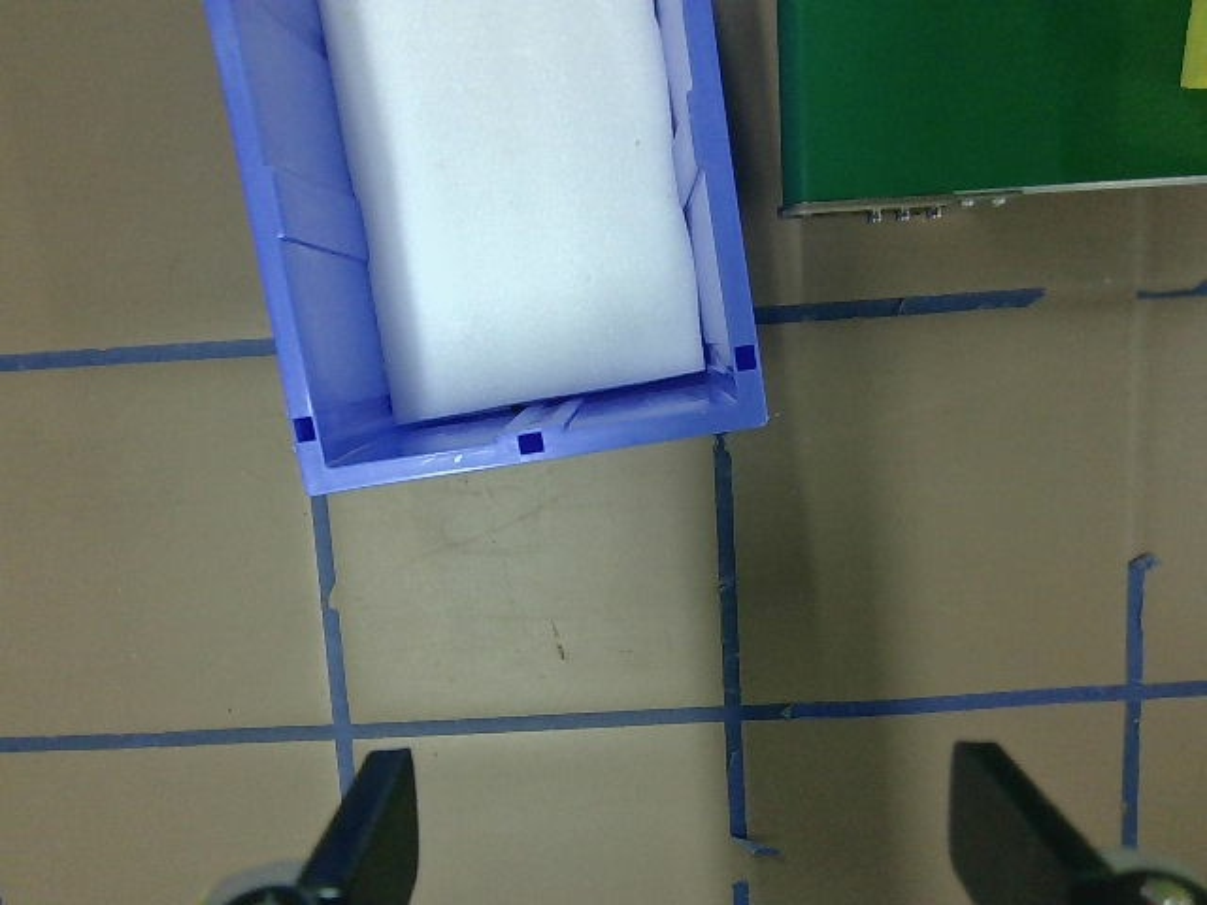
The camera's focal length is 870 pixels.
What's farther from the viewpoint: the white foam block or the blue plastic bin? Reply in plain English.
Of the pair the white foam block and the blue plastic bin, the one farther out is the white foam block.
